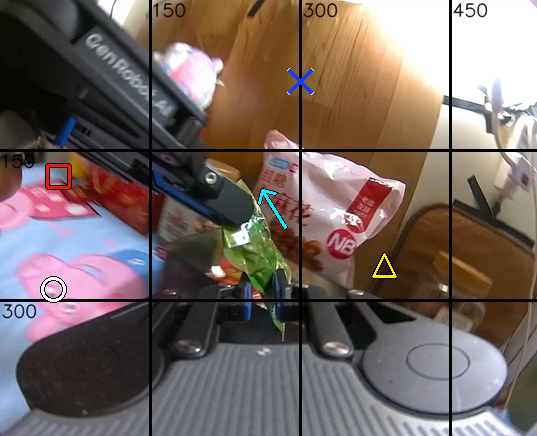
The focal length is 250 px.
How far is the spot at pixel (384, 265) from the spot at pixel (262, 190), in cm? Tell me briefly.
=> 24.1 cm
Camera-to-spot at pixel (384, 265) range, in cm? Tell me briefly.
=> Close to 38.3 cm.
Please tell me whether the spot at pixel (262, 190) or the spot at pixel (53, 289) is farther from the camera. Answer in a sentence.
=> It's the spot at pixel (262, 190).
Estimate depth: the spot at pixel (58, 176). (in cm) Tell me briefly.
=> Around 45.0 cm.
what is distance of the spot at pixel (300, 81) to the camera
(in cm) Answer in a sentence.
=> It's about 38.9 cm away.
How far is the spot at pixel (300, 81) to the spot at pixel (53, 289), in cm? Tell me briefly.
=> Roughly 47.6 cm in a straight line.
